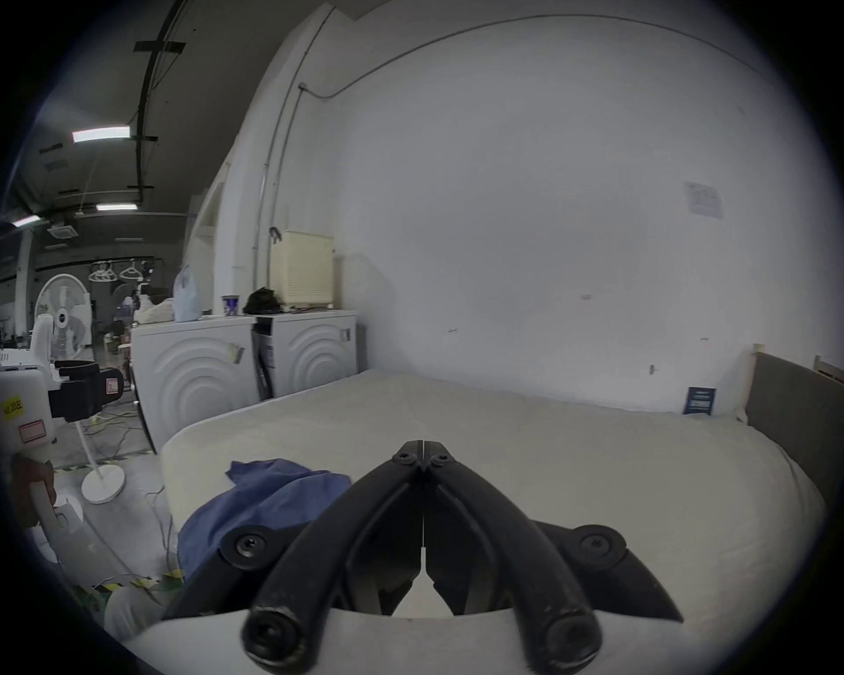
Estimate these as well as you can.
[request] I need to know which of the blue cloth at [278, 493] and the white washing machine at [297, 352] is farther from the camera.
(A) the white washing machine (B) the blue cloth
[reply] A
